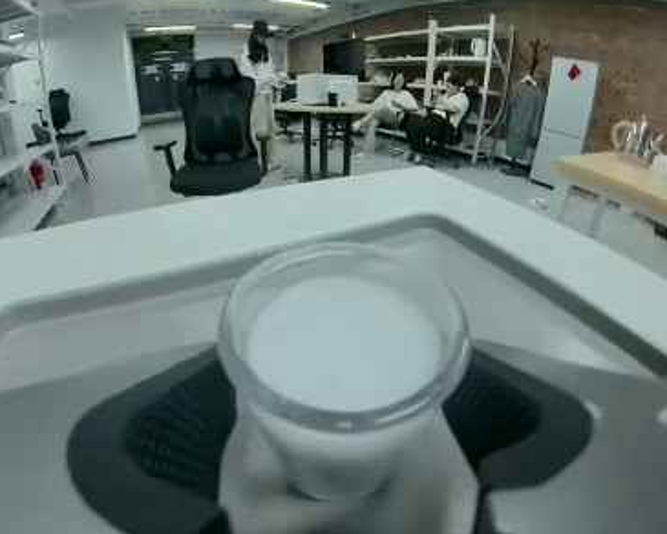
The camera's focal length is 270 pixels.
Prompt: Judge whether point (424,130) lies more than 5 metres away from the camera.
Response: No.

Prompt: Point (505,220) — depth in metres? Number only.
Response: 0.21

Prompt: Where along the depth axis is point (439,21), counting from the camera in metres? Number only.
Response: 2.42

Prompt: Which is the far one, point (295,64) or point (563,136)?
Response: point (295,64)

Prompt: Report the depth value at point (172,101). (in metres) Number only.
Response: 4.10

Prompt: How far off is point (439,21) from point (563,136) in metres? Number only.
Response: 2.18

